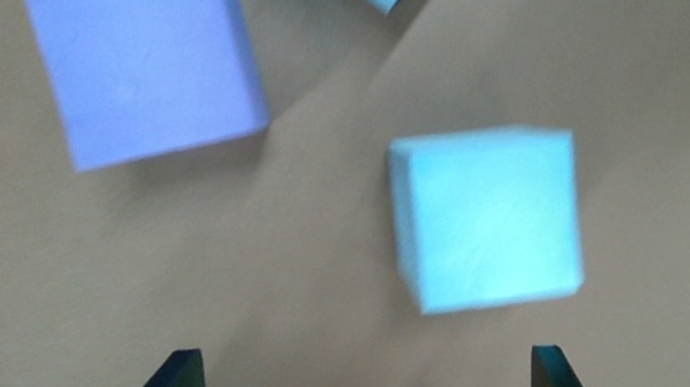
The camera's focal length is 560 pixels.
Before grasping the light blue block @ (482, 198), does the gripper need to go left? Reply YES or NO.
NO.

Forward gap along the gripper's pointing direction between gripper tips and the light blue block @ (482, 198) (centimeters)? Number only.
4.2

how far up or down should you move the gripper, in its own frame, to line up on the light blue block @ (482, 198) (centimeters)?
up by 3.9

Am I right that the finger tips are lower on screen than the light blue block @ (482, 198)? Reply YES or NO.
YES.

